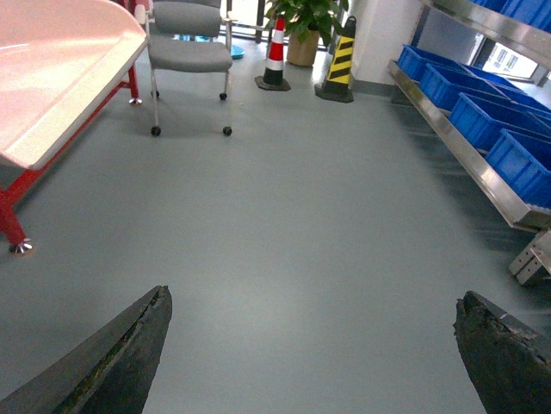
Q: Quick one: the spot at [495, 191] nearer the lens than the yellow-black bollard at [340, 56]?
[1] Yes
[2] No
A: [1] Yes
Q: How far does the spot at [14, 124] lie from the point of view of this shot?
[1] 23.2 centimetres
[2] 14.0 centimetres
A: [1] 23.2 centimetres
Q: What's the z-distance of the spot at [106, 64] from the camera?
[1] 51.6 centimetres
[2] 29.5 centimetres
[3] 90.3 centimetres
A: [2] 29.5 centimetres
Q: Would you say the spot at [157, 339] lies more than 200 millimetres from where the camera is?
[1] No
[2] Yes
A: [1] No
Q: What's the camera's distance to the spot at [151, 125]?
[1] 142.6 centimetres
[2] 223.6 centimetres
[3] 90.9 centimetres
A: [2] 223.6 centimetres
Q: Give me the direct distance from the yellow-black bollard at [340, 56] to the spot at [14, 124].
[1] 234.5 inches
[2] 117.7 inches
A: [2] 117.7 inches
